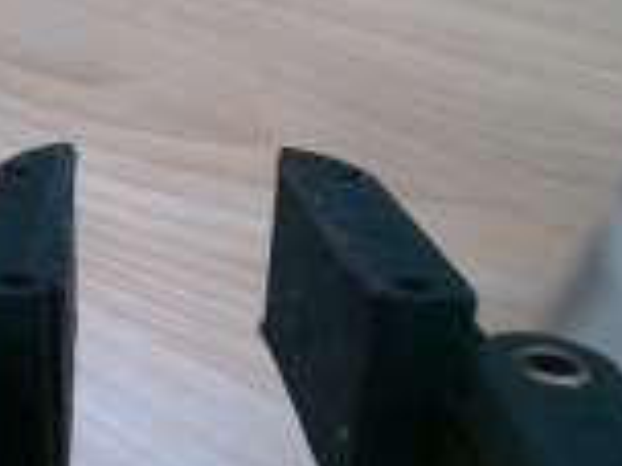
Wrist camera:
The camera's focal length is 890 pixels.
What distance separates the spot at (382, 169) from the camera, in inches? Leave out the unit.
10.0
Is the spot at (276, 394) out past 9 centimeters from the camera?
yes
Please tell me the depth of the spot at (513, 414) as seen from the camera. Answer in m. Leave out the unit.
0.067
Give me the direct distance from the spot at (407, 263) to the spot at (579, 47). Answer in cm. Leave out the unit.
25.1
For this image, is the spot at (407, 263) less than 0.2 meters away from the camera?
yes
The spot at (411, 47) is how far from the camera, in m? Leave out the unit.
0.300
